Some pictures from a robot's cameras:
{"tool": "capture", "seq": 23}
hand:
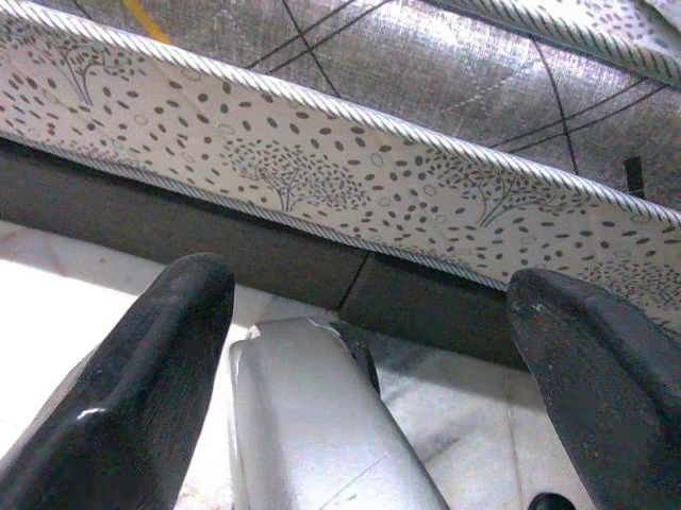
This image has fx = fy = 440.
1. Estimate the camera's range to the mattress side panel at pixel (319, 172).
roughly 29.6cm
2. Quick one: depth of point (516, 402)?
roughly 58.5cm
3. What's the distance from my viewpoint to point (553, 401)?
roughly 8.4cm
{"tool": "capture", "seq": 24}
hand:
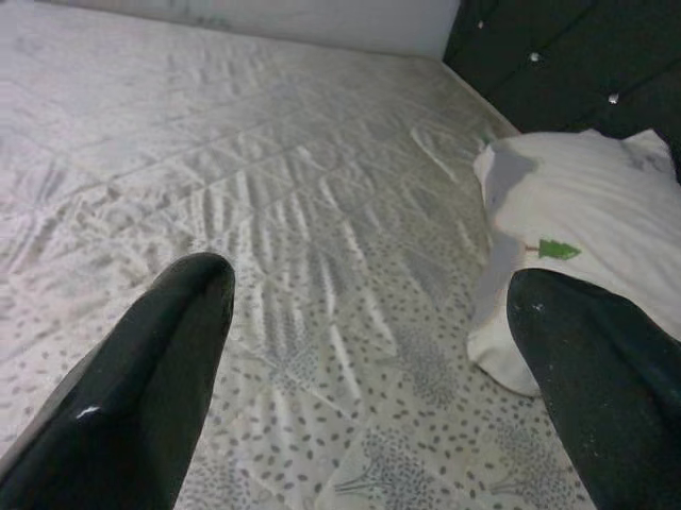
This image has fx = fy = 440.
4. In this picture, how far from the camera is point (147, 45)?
roughly 102.8cm
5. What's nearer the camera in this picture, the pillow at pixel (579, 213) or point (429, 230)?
the pillow at pixel (579, 213)
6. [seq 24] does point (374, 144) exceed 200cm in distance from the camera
nope
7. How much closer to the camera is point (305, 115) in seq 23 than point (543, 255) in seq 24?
26.2cm
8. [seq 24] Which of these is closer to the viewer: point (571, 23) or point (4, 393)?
point (4, 393)
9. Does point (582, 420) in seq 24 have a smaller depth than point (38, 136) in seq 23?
yep
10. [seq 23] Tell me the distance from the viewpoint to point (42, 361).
roughly 49.4cm
